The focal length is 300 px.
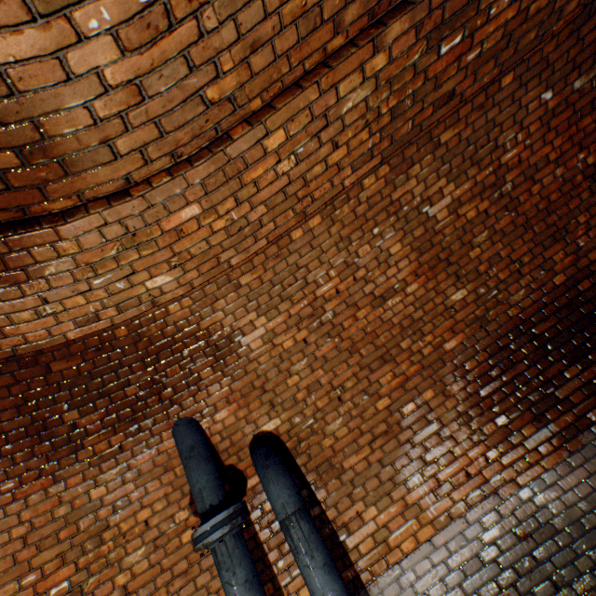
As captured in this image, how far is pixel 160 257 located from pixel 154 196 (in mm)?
413

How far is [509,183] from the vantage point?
2891 millimetres

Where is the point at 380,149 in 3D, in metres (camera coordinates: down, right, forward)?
(-1.05, 0.58, 2.11)

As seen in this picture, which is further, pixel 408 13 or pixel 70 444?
pixel 70 444

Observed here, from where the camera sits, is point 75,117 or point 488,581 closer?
point 75,117

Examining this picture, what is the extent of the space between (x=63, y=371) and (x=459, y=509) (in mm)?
3556

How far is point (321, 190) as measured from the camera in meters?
2.11

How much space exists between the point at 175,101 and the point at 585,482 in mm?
4142

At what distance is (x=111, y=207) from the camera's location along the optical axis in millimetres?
1448

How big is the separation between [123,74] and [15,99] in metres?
0.36

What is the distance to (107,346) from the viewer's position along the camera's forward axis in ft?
7.33

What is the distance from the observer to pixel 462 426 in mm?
2975

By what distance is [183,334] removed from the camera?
8.23 ft

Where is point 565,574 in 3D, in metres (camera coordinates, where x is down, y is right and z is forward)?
(2.27, 2.21, 2.46)

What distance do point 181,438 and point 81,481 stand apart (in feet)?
2.65

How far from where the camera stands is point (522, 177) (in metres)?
2.90

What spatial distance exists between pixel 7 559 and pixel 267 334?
8.27 feet

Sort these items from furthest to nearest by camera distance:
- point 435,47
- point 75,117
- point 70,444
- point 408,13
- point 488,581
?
point 488,581 > point 70,444 > point 435,47 > point 408,13 > point 75,117

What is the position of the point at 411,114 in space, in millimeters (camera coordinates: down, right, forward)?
(-1240, 763, 2010)

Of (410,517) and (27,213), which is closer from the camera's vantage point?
(27,213)

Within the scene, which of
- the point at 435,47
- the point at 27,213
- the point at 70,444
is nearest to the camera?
the point at 27,213

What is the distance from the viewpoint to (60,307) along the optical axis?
67.4 inches

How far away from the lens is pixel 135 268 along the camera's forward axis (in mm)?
1782
